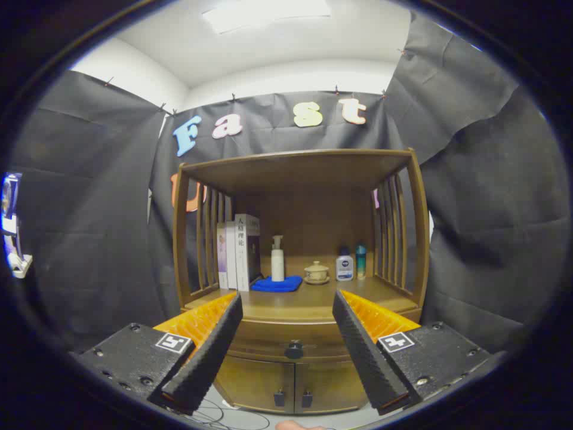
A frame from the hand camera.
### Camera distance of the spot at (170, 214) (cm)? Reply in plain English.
The spot at (170, 214) appears at a camera distance of 107.5 centimetres.

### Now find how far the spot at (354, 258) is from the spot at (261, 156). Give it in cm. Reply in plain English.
The Euclidean distance from the spot at (261, 156) to the spot at (354, 258) measures 52.8 centimetres.

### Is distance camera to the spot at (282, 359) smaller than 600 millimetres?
Yes

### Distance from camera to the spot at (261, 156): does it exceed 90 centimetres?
No

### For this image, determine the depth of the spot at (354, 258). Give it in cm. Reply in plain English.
Relative to the camera, the spot at (354, 258) sits at a depth of 67.2 centimetres.

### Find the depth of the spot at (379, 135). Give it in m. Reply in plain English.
From the lens, the spot at (379, 135) is about 0.984 metres away.

